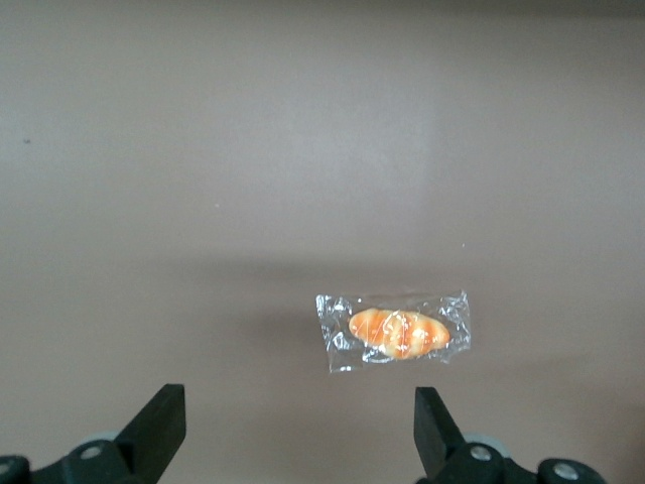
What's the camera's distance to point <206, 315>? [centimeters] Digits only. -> 52.8
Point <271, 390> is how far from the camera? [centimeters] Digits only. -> 54.1
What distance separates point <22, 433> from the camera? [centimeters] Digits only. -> 54.4
